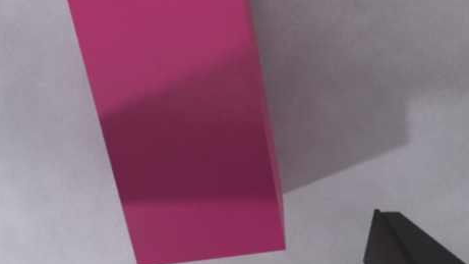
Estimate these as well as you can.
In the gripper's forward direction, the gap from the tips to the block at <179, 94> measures 2.4 cm.
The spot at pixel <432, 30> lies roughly 10.9 cm from the fingertips.
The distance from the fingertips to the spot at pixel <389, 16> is 10.2 cm.
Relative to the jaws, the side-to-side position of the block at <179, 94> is 0.6 cm right.
